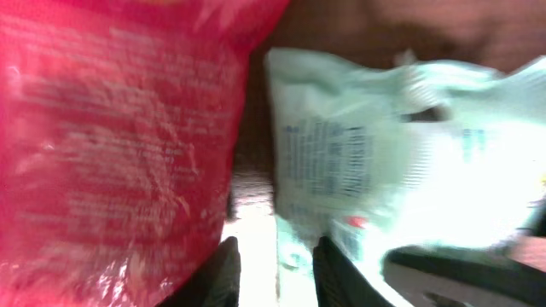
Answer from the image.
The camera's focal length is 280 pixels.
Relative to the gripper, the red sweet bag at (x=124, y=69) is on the left.
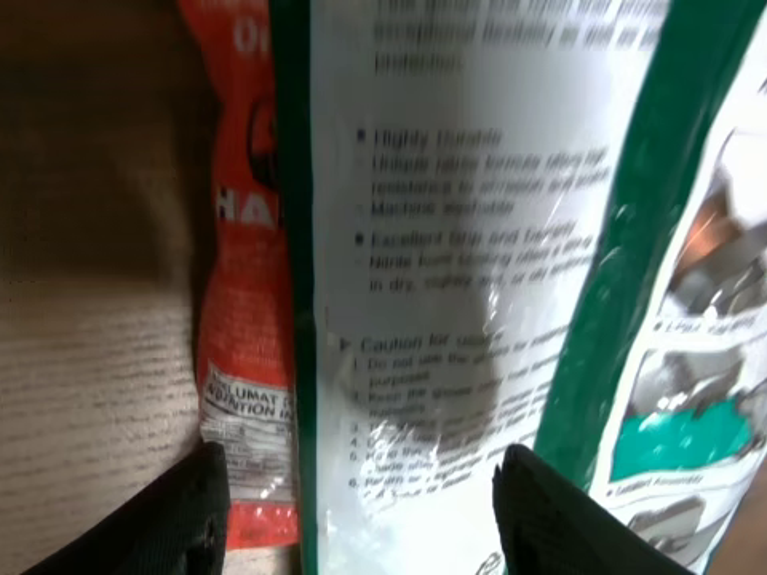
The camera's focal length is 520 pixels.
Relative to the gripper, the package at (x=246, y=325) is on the left.
